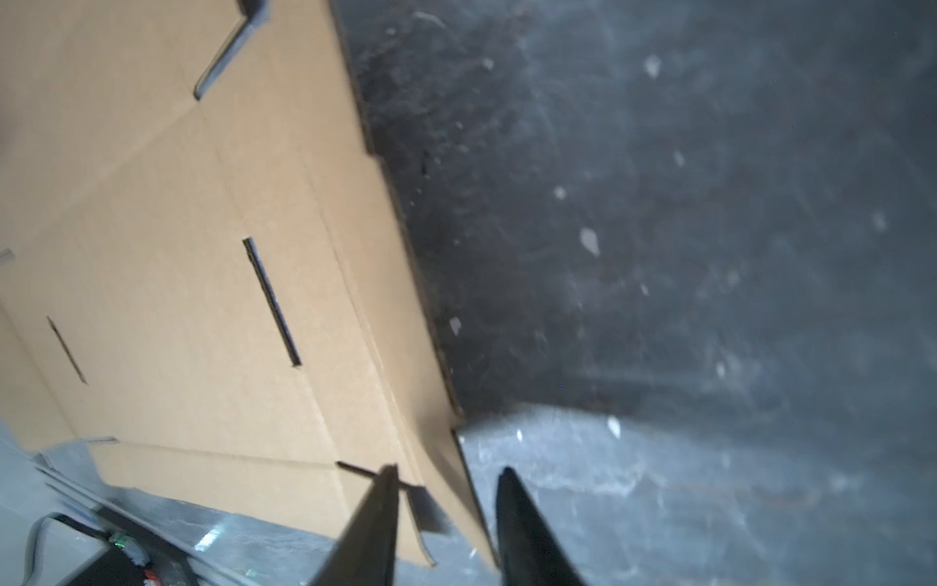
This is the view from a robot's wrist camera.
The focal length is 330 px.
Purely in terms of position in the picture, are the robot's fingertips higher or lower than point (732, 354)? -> lower
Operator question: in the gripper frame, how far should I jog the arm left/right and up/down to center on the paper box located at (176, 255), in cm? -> 12.9 cm to the left and 3.2 cm up
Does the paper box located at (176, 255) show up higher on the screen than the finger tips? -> yes
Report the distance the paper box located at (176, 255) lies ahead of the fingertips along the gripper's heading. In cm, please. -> 8.9 cm
